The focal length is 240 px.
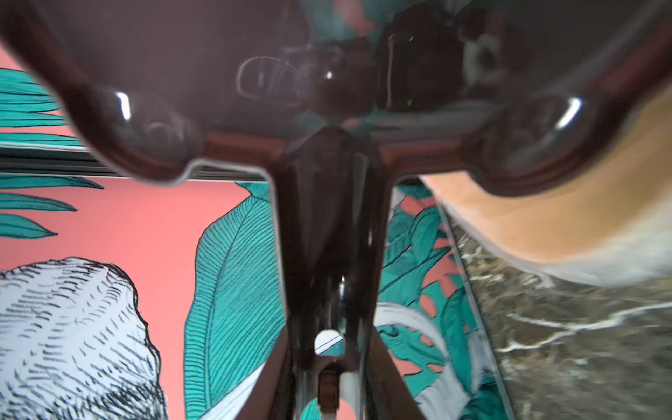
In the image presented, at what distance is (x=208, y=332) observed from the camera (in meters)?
0.375

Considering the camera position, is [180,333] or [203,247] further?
[203,247]

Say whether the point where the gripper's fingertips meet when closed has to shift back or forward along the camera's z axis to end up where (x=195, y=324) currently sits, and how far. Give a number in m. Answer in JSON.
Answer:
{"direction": "forward", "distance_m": 0.281}

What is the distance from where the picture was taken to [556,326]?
34.4 centimetres

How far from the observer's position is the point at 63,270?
35.8 cm

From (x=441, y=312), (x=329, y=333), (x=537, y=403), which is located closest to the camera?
(x=329, y=333)

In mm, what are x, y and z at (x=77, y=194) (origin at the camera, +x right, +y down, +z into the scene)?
(-438, -13, 410)

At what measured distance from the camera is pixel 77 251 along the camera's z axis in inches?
14.70

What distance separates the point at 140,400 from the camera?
321 mm

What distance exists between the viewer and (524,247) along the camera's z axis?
140 millimetres

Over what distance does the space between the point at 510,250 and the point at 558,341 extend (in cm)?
33.3

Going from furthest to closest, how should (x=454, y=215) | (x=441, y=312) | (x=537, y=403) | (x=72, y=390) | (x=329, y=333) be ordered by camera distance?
(x=441, y=312)
(x=537, y=403)
(x=72, y=390)
(x=454, y=215)
(x=329, y=333)

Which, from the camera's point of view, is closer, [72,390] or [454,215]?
[454,215]

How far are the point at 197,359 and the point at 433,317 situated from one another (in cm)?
43.8

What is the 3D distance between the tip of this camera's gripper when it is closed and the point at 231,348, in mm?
360

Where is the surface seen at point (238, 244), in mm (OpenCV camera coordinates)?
(-173, 74, 448)

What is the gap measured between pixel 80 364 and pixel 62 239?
182 millimetres

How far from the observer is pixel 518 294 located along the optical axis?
1.295 ft

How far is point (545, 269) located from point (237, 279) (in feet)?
1.368

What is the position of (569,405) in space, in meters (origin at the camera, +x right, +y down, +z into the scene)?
(0.336, 0.265, 0.329)

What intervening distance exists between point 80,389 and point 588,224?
0.540 meters

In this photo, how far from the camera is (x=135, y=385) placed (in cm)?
32.6

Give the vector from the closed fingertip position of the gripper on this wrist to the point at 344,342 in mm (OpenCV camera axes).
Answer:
(6, -9, -19)

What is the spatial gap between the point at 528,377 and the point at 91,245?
0.734 meters

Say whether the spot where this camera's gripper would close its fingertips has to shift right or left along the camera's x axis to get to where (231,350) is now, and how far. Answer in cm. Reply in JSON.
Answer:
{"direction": "left", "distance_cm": 15.4}

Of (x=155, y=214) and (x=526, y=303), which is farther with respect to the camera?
(x=155, y=214)

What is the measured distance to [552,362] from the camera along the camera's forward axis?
0.349 m
